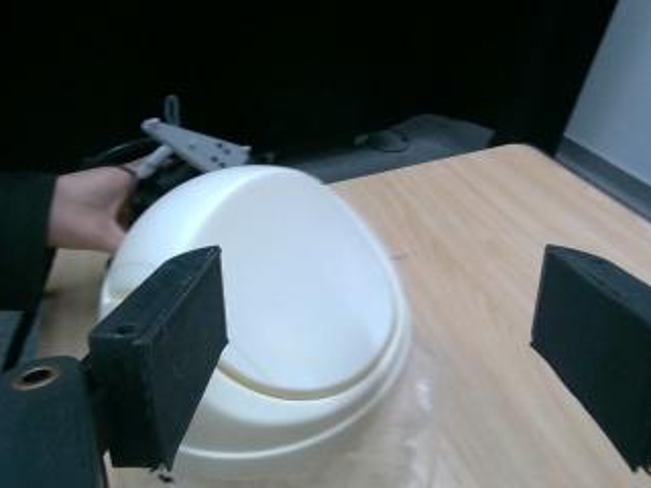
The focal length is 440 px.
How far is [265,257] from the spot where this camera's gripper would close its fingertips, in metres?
0.065

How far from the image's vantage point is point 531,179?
0.537 meters

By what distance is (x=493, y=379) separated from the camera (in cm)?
32.5

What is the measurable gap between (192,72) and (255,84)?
19.2 cm

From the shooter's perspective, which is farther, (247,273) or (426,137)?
(426,137)

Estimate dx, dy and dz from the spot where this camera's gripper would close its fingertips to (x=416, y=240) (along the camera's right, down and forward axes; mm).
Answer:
(80, -10, 340)

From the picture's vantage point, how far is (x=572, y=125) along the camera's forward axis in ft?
5.350

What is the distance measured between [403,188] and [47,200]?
36.2 centimetres

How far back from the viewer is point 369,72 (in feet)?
4.952

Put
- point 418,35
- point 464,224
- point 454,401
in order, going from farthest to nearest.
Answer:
point 418,35 > point 464,224 > point 454,401

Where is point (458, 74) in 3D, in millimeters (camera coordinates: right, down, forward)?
(520, -661, 1695)

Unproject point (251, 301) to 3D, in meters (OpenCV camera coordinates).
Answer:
(-0.026, 0.020, 0.157)

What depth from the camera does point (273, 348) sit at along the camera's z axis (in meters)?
0.155

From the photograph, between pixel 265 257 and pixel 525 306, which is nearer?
pixel 265 257

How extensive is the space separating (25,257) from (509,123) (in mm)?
1465

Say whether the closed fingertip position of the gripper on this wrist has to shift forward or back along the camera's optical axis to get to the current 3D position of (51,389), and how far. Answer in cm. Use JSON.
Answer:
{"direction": "back", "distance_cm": 5.3}

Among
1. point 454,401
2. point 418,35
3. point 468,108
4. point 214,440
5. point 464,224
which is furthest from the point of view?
point 468,108

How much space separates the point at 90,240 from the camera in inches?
12.40

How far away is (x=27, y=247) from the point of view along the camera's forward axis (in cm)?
29.3

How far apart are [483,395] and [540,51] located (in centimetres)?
125.3

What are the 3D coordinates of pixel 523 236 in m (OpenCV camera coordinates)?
(0.207, -0.007, 0.452)

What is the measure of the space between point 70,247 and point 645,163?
1685 mm

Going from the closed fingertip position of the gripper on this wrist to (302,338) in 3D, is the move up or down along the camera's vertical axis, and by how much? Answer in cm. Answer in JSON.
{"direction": "down", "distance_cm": 2.8}

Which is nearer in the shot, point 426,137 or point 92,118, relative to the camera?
point 92,118

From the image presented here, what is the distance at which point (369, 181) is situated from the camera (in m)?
0.540

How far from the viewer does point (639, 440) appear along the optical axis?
0.223 feet

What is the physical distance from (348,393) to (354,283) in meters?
0.045
